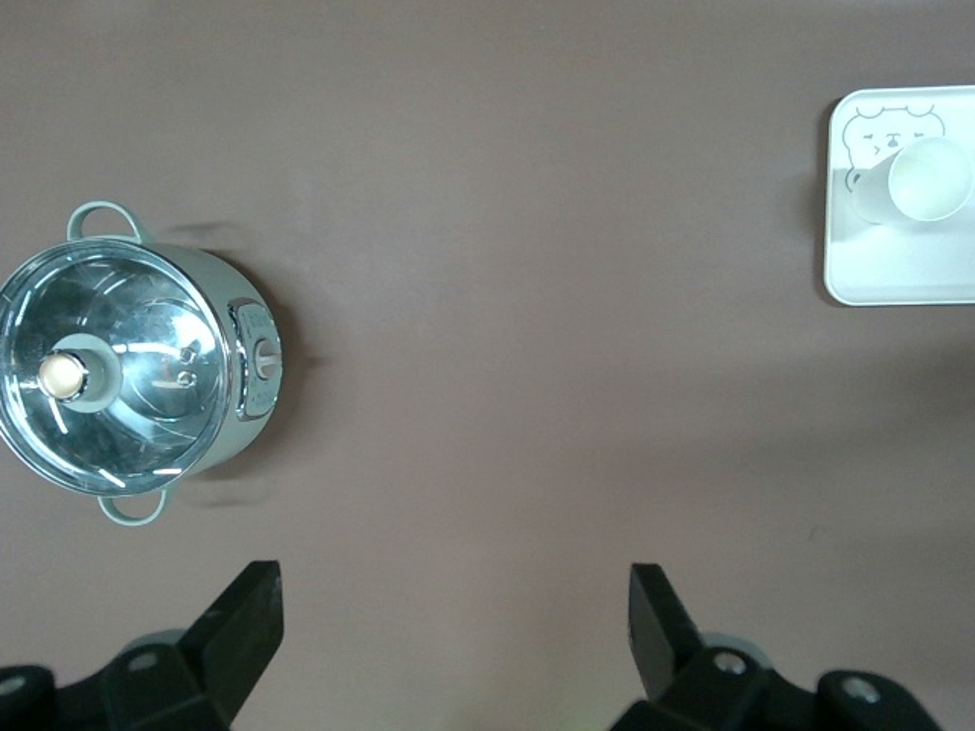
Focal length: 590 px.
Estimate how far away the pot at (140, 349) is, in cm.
55.9
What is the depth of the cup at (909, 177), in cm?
54.5
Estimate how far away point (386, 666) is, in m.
0.705
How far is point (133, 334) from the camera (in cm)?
61.3
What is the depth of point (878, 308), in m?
0.633
